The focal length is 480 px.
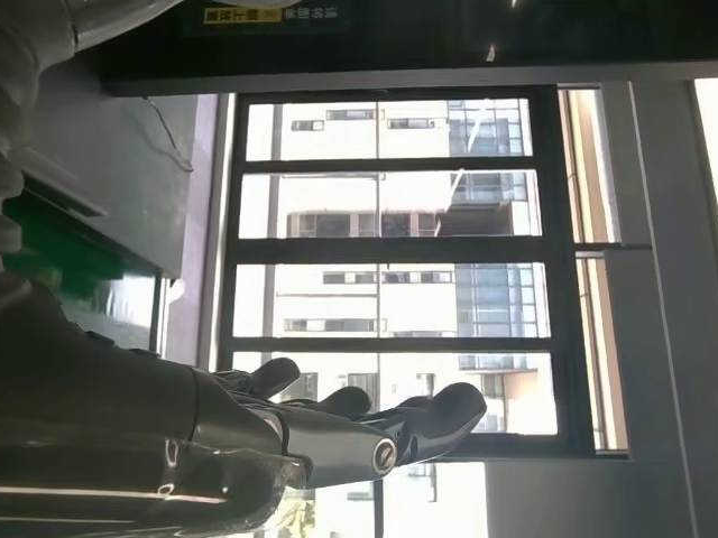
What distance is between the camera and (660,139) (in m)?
2.61

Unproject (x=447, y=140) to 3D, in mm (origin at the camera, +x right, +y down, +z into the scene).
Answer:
(553, -809, 3056)

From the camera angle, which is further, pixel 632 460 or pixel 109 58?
pixel 632 460

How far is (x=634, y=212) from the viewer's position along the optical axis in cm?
272.8

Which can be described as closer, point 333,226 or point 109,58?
point 109,58

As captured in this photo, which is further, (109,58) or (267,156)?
(267,156)

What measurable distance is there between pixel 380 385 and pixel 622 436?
1.27 meters

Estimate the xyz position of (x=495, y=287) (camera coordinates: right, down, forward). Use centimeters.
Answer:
(78.2, 10.6, 278.7)

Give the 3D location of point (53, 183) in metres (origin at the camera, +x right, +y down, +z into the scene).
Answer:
(-0.295, -0.083, 0.460)

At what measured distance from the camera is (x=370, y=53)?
525 millimetres

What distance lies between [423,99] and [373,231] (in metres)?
0.94

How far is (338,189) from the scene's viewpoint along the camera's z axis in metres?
3.04

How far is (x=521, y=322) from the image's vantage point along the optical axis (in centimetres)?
272.4

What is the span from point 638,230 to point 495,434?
138.5 cm

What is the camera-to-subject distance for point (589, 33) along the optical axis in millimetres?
514

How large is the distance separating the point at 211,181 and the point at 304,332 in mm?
1046

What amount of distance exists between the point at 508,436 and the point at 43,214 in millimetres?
2461

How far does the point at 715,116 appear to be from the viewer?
1.79m

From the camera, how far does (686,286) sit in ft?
7.85

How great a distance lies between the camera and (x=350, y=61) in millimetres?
527

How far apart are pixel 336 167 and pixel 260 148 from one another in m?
0.53
